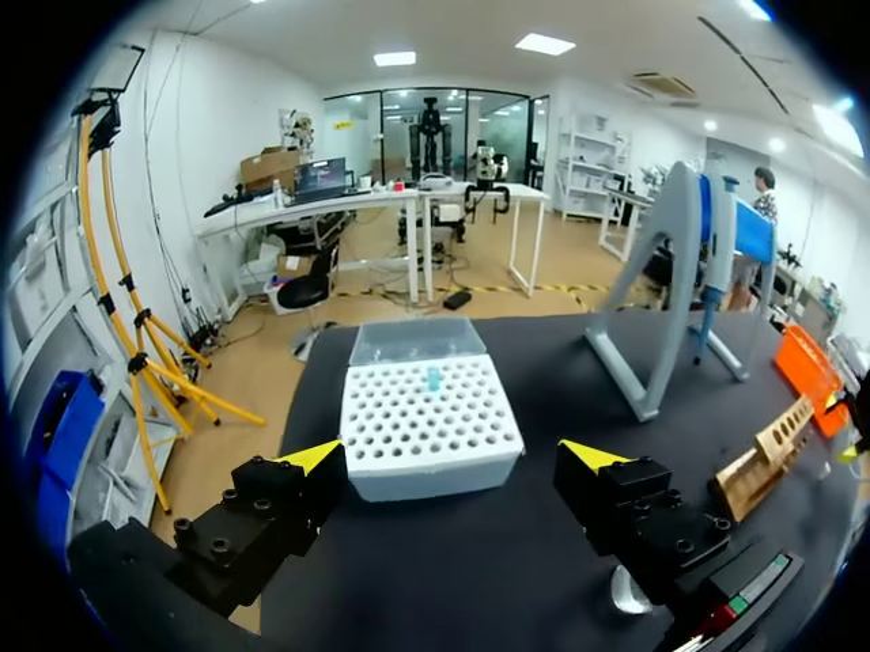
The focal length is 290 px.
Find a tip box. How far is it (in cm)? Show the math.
Location: (428, 414)
Edges: (339, 419), (506, 396)
Size in pixels = sqrt((506 - 339)^2 + (419 - 396)^2) = 169 px
Real size ≈ 13.2 cm
Depth = focal length * real size / size in pixels = 290 * 13.2 / 169 = 22.7 cm
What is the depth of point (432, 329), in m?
0.355
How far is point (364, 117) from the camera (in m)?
4.029
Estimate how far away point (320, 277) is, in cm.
126.5
